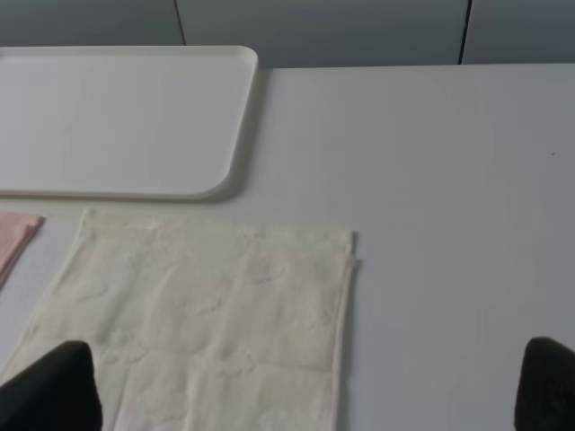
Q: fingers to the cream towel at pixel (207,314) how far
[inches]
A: 12.3
